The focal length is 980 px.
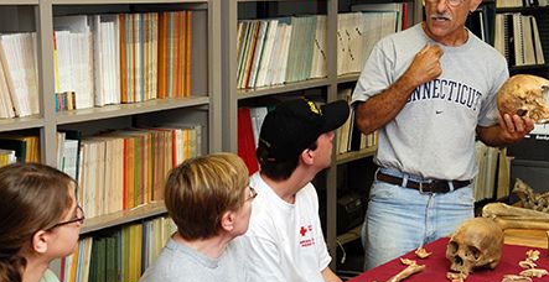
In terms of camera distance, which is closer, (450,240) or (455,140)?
(450,240)

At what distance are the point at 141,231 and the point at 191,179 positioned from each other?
1.13 metres

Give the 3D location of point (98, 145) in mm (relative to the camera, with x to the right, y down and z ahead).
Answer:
(-583, 14, 3241)

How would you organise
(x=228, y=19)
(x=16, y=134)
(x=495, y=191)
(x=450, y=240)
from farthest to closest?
(x=495, y=191) > (x=228, y=19) > (x=16, y=134) > (x=450, y=240)

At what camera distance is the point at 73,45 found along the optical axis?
315cm

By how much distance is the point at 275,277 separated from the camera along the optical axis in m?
2.58

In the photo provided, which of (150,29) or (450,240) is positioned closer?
(450,240)

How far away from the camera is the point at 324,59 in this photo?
4.33 m

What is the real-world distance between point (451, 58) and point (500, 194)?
2.60 metres

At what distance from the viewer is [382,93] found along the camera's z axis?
3.22 m

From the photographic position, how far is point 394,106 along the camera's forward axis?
316 centimetres

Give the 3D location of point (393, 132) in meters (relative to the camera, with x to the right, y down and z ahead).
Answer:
(0.39, -0.03, 3.26)

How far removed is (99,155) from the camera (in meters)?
3.26

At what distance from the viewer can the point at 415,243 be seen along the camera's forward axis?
320 centimetres

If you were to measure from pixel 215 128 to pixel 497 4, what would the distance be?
8.26 feet

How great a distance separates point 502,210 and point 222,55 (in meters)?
1.19

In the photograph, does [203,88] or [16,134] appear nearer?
[16,134]

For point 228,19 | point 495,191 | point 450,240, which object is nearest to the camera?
point 450,240

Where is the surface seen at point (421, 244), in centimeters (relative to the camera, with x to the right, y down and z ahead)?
(48, 34, 321)

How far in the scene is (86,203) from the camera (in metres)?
3.22

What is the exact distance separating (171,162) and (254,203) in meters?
0.96

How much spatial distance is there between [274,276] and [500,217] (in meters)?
0.84

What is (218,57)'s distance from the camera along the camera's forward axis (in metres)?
3.60
